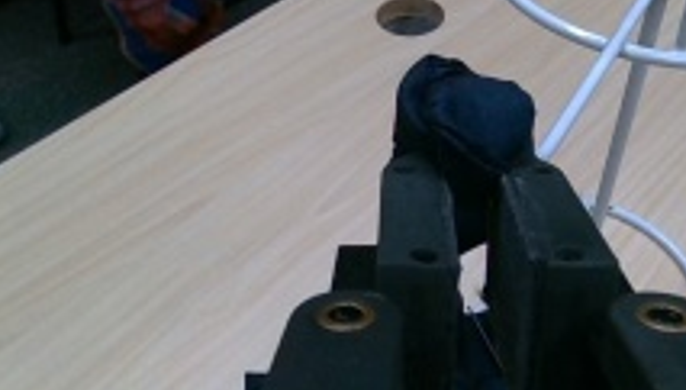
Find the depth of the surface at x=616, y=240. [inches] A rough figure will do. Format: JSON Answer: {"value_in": 14}
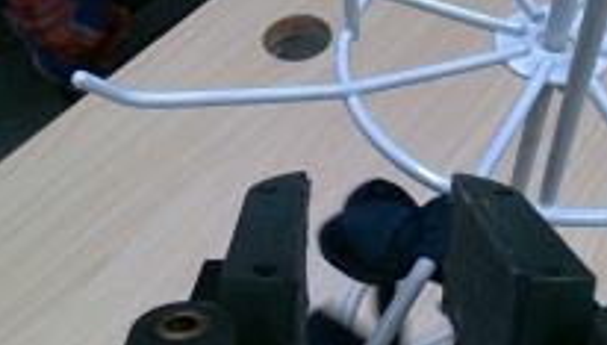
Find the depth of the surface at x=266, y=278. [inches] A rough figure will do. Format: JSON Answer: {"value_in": 3}
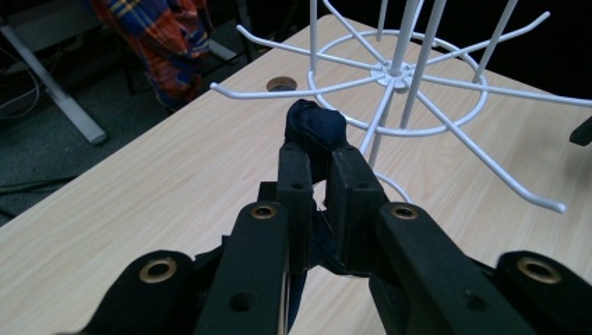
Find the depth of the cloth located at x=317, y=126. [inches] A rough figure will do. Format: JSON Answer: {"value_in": 5}
